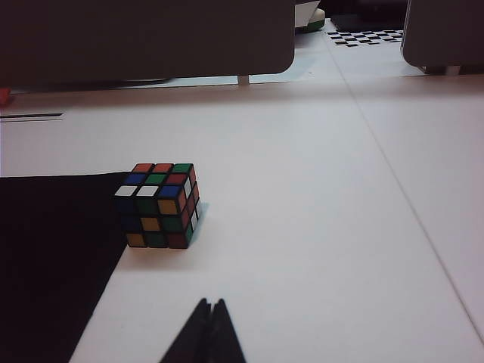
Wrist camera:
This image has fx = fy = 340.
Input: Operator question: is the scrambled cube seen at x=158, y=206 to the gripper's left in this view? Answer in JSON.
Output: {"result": true}
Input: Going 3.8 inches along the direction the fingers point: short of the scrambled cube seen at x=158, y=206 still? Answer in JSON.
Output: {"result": true}
